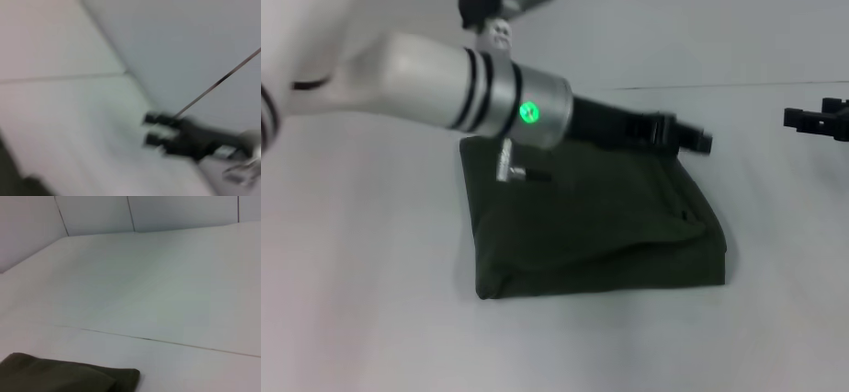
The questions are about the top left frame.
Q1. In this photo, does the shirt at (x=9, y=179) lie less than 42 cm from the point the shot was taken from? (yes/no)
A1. Yes.

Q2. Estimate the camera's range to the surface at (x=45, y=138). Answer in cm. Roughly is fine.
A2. 34 cm.

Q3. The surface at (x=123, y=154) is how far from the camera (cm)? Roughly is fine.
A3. 43 cm.

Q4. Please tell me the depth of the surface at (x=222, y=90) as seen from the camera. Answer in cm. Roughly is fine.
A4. 56 cm.

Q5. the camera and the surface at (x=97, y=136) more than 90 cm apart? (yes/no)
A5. No.

